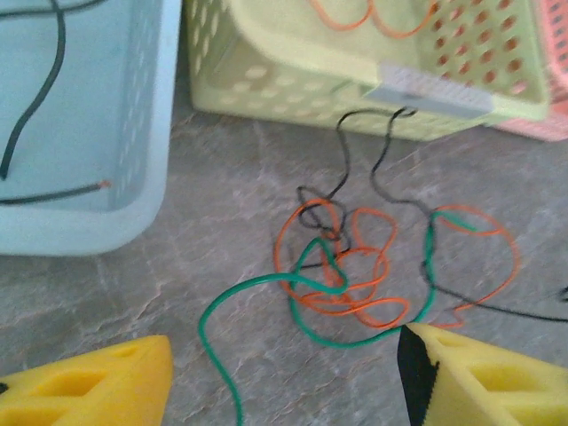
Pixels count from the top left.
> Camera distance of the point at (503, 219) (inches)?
12.5
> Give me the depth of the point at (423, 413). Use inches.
2.9
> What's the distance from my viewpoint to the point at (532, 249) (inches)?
13.2
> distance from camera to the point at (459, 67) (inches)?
10.1
